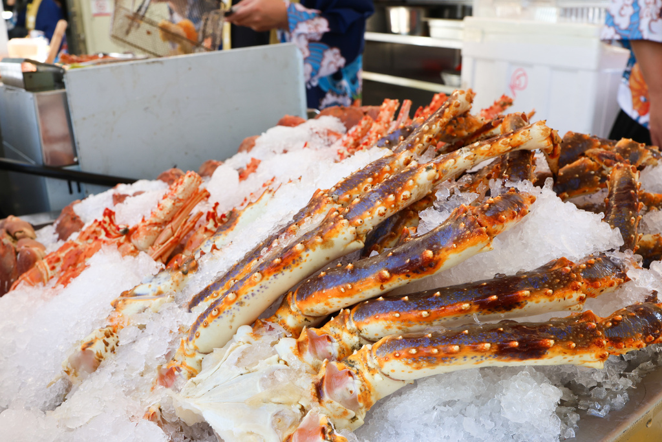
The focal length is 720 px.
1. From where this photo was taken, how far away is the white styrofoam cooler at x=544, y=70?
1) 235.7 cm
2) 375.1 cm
1
